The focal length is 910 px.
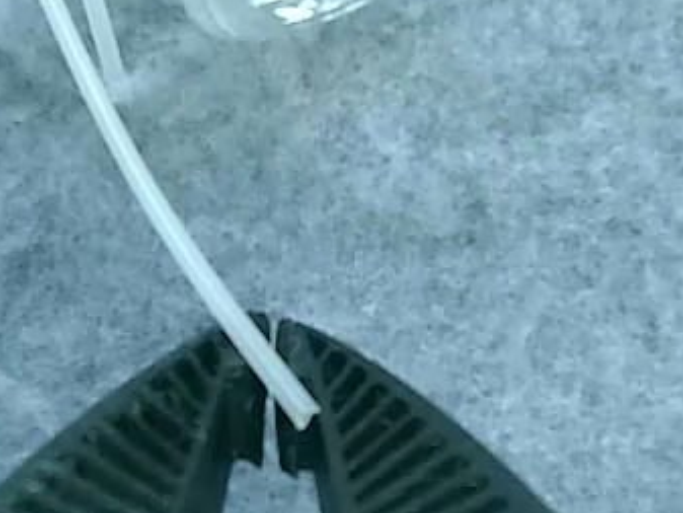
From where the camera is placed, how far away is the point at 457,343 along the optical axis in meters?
0.137

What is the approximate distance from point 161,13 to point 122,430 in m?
0.067

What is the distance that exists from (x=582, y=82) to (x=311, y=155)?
1.70 inches

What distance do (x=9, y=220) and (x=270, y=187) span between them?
40 mm

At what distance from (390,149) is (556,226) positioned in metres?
0.028

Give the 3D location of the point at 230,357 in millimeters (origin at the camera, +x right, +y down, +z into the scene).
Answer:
(-14, 13, 120)

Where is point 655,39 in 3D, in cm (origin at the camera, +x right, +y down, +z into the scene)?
(4.8, -3.3, 13.8)

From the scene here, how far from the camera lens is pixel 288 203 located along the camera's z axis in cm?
13.8

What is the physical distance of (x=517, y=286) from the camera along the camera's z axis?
0.137 m

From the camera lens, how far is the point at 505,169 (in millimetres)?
138

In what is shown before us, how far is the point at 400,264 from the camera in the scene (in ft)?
0.452

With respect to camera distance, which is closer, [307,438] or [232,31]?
[307,438]

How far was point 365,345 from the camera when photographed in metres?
0.137

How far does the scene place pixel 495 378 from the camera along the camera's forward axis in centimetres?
13.6

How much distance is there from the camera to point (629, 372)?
136 millimetres

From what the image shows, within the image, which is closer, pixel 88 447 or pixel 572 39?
pixel 88 447

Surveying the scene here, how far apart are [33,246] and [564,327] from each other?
81 millimetres

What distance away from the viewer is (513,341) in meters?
0.137

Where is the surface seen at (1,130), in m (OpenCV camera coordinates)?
(-0.053, -0.020, 0.141)
